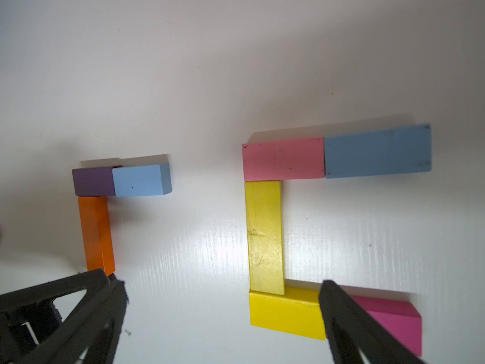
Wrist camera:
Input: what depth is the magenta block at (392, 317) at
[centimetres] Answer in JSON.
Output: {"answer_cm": 14.6}
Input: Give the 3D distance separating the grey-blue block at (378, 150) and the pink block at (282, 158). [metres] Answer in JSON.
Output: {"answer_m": 0.061}
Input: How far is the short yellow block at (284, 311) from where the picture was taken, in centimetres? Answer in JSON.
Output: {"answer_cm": 17.0}
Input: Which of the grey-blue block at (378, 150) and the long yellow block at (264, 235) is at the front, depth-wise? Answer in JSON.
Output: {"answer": "grey-blue block"}
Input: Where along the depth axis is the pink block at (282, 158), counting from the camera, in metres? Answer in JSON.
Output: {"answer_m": 0.157}
